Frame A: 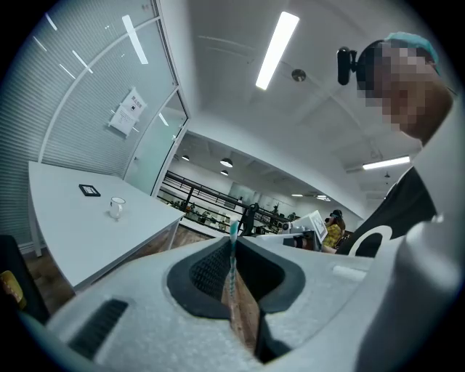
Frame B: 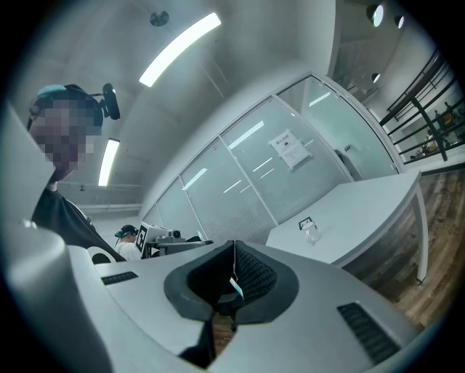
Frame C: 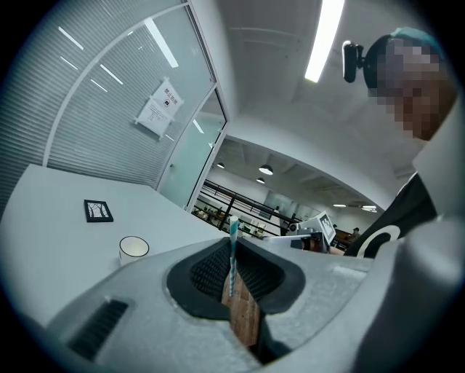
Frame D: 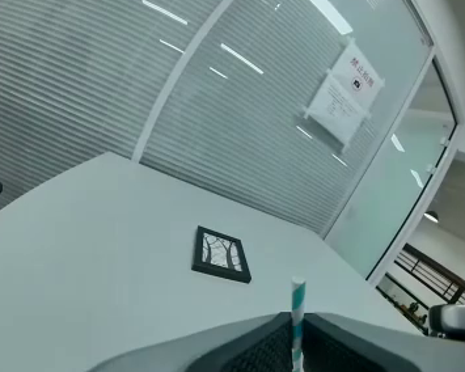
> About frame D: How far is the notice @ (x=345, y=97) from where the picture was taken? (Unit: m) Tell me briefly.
Around 0.85 meters.
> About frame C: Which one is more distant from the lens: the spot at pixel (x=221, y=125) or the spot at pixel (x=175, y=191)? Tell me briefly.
the spot at pixel (x=221, y=125)
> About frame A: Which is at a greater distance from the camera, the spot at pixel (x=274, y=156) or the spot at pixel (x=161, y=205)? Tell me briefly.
That would be the spot at pixel (x=274, y=156).
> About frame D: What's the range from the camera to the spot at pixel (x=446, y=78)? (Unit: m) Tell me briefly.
0.90 meters.
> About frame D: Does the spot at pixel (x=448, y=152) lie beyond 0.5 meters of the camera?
yes
